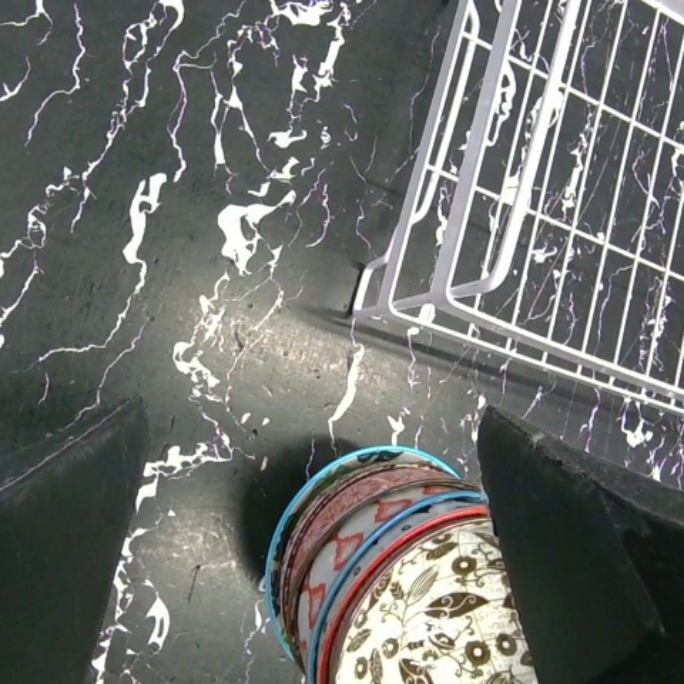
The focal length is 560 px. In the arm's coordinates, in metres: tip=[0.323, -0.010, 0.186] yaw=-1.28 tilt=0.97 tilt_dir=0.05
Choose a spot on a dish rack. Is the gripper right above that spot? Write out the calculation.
Dish rack: at (594, 203)
Spot straight below the gripper: (214, 395)
Offset right in the picture ≈ 0.266 m
Offset up in the picture ≈ 0.135 m
Picture right, in the arm's axes = (cos(yaw), sin(yaw)) = (cos(-1.28), sin(-1.28)) = (0.287, -0.958)
Picture up, in the arm's axes = (-sin(yaw), cos(yaw)) = (0.958, 0.287)
Move = offset right × picture right + offset up × picture up = 0.266 × (0.287, -0.958) + 0.135 × (0.958, 0.287) = (0.206, -0.216) m
New position = tip + move = (0.323, -0.010) + (0.206, -0.216) = (0.529, -0.226) m
Length of the move = √(0.206² + (-0.216)²) = 0.298 m
Lined up (within 0.02 m)? 0.298 ≥ 0.02, so no
